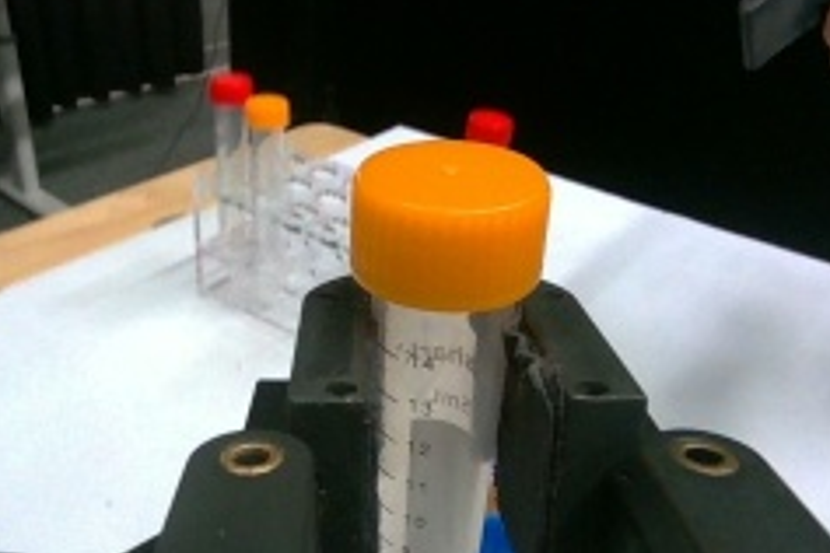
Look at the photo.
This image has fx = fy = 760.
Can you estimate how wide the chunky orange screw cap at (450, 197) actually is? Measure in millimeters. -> Approx. 20mm.
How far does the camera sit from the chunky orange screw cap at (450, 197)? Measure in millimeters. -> Approx. 75mm.
